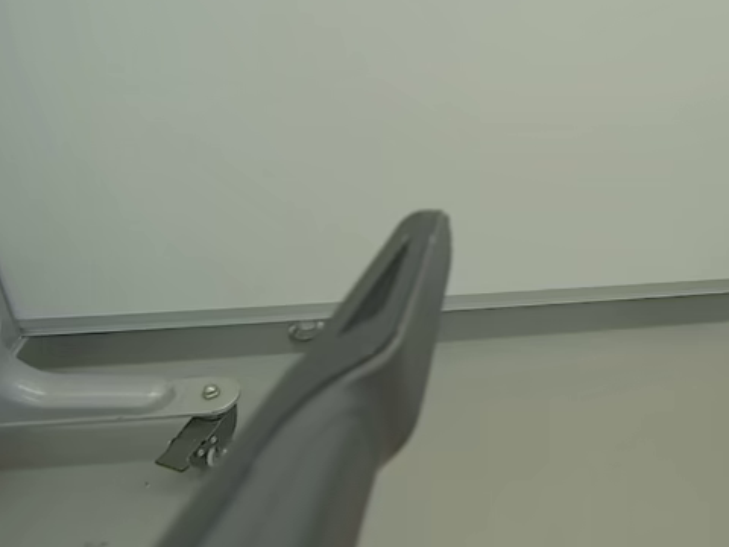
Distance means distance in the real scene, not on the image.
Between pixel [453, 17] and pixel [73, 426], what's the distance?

Roughly 47.6 cm.

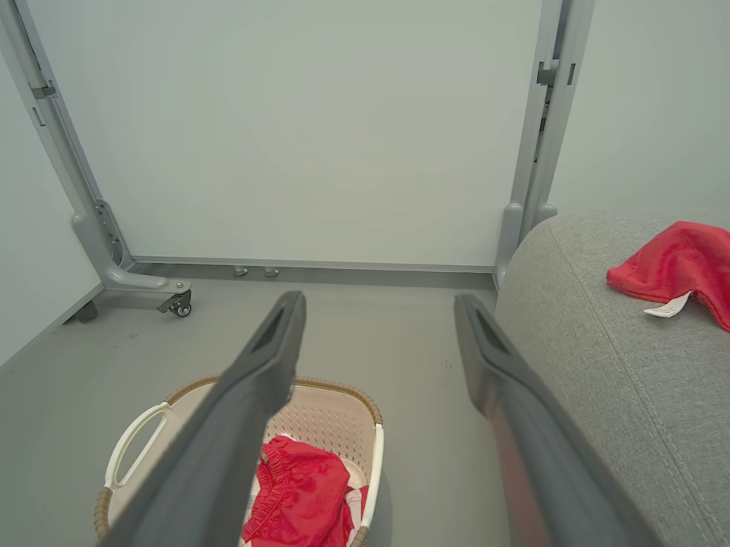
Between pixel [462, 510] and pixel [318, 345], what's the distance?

Roughly 38.7 cm.

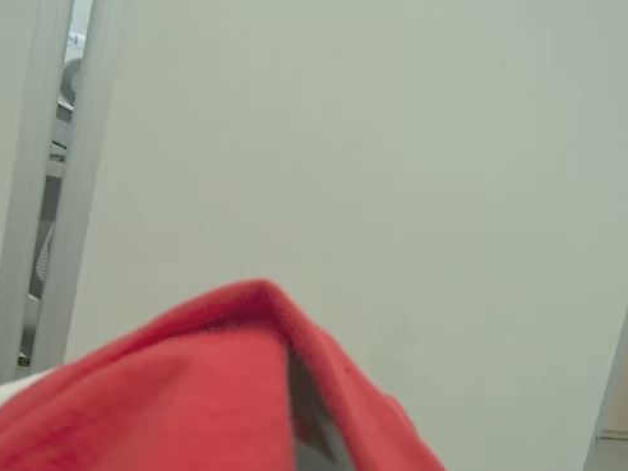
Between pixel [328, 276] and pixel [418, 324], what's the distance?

Roughly 16.6 cm.

